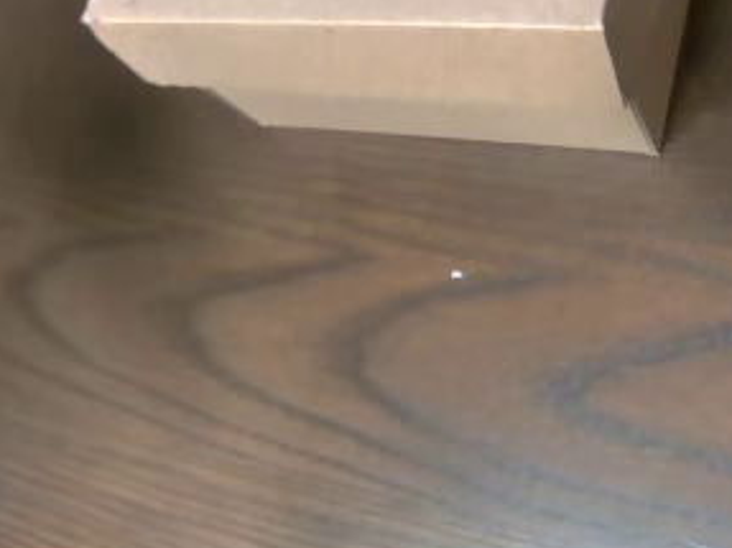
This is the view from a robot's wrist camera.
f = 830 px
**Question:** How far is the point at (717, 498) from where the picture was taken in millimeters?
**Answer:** 272 mm

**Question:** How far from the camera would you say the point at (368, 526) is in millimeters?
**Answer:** 334 mm

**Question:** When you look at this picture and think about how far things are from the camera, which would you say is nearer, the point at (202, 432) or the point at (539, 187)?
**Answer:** the point at (539, 187)

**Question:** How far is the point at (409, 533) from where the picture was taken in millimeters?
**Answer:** 325 mm

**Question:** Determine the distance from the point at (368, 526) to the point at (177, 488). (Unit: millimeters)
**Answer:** 100 mm

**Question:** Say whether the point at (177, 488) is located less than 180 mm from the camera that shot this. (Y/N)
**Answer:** N

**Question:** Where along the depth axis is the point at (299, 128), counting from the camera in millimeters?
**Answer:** 399 mm

